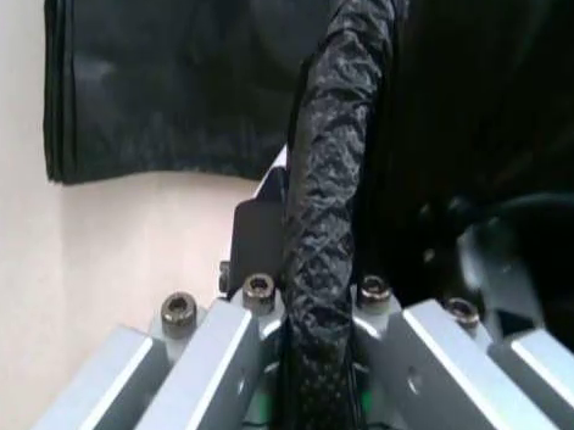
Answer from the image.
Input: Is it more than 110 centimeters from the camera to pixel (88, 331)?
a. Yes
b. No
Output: b
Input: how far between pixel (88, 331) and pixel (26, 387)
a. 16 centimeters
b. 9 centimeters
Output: b
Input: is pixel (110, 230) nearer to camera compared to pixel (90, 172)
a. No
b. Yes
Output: a
